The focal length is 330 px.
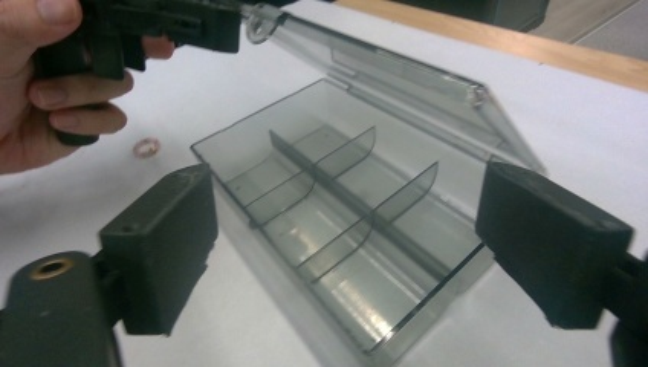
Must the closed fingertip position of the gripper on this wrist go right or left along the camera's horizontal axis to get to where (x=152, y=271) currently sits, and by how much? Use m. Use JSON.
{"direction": "left", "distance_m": 0.043}

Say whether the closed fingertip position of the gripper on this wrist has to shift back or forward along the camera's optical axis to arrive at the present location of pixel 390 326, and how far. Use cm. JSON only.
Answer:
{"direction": "forward", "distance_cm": 6.0}

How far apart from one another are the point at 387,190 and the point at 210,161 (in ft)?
0.430

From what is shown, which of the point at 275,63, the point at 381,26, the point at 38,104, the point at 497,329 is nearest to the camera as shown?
the point at 497,329

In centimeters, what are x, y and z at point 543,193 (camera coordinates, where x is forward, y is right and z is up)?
(7.4, 4.9, -0.2)

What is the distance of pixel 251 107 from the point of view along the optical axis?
1.129 feet

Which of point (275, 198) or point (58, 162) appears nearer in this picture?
point (275, 198)

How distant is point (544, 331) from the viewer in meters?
0.162

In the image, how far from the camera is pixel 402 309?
0.178 meters

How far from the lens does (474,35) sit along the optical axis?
437 millimetres

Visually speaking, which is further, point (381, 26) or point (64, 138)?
point (381, 26)

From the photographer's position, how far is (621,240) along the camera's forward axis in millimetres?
61

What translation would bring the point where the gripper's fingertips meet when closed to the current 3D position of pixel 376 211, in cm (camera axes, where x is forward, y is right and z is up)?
(8.2, 2.2, -1.0)

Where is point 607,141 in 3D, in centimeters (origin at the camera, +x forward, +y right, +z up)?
(24.5, 21.2, 3.1)

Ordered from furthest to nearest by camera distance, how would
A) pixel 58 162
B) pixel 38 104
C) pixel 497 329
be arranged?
pixel 58 162, pixel 38 104, pixel 497 329

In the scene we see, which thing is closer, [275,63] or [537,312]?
[537,312]

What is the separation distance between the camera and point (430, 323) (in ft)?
0.560

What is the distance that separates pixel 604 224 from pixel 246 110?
0.320m

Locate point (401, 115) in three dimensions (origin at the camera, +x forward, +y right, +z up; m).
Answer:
(0.224, 0.052, 0.046)

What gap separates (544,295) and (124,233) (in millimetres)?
89

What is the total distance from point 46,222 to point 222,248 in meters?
0.160

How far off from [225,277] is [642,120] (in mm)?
330

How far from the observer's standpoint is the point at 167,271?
0.237 ft

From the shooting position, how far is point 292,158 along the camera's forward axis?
0.254m

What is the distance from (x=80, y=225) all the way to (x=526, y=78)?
1.349 ft

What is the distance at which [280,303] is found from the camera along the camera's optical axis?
0.191 meters

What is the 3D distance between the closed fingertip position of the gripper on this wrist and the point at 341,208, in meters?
0.114
